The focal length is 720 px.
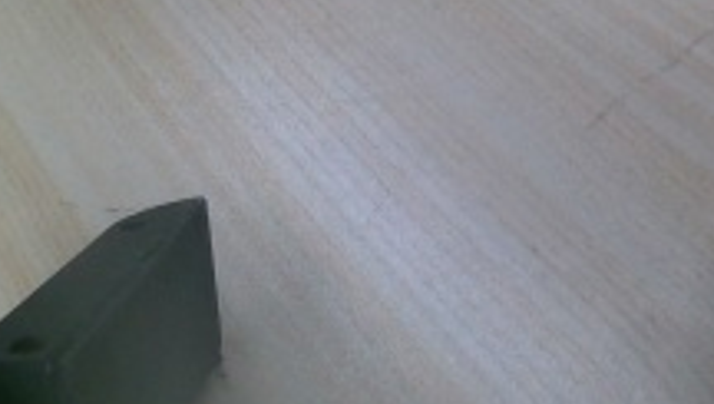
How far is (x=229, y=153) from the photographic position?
12.1 cm

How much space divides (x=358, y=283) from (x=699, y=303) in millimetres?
50

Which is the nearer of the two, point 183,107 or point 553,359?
point 553,359

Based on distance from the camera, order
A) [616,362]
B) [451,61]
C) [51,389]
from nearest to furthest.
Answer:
[51,389], [616,362], [451,61]

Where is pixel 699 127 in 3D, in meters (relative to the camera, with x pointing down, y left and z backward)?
(-0.012, -0.057, -0.114)

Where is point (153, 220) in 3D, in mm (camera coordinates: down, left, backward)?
(2, 22, -83)

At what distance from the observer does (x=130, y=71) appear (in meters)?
0.131

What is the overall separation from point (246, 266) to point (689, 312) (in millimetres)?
66

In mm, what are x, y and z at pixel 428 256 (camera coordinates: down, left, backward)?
(8, -11, -108)

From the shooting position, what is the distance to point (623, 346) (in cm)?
9.9

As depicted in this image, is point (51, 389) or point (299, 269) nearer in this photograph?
point (51, 389)

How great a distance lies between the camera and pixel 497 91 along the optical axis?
0.121 m

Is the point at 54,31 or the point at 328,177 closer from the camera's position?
the point at 328,177

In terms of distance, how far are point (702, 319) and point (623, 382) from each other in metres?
0.016

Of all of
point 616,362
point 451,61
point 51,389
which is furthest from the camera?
point 451,61

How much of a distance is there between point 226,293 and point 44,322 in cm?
4.6

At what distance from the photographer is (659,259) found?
0.104 metres

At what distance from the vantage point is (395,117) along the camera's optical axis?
4.76 inches

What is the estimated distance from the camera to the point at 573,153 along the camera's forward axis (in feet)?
0.375

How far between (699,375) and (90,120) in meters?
0.104

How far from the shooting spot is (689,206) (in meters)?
0.108

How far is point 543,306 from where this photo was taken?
10.3 cm

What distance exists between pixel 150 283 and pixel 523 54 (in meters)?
0.079
